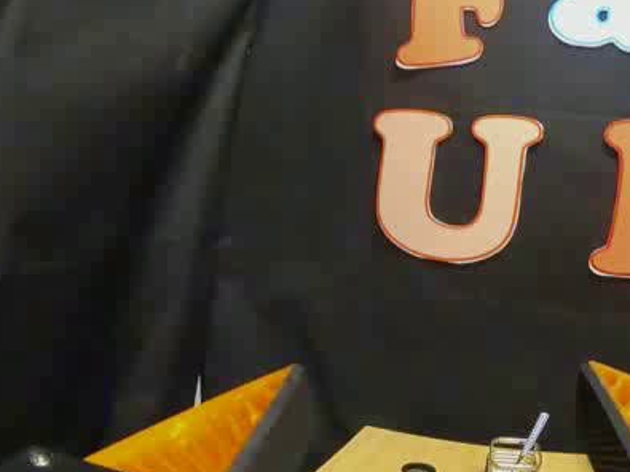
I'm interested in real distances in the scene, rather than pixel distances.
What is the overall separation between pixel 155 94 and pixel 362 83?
1.283 feet

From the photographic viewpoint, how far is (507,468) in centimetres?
63.5

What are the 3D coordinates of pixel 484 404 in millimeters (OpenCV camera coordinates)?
(274, 348, 844)

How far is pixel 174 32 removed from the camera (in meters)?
0.810

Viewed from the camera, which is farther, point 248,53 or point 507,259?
point 248,53

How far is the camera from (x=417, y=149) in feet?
2.931

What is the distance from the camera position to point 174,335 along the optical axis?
0.909 m

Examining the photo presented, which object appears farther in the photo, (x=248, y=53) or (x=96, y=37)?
(x=248, y=53)

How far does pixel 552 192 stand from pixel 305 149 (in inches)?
18.25

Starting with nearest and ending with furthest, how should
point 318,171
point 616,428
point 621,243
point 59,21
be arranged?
point 616,428
point 59,21
point 621,243
point 318,171

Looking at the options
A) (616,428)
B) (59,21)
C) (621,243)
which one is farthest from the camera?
(621,243)

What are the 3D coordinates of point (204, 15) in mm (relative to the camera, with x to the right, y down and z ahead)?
(-224, -447, 871)

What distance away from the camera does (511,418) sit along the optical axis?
2.705 feet

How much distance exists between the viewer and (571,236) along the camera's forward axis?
2.569 ft

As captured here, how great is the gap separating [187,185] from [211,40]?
0.310 metres

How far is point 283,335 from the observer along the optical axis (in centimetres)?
99.3

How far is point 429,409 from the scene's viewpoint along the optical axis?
88.5 cm

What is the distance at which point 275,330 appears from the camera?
998 millimetres

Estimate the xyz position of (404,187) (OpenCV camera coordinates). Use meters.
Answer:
(0.155, -0.097, 0.900)

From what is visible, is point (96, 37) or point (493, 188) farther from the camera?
point (493, 188)

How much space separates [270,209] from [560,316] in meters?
0.570

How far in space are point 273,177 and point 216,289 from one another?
0.272 meters

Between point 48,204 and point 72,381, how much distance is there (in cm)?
31.6
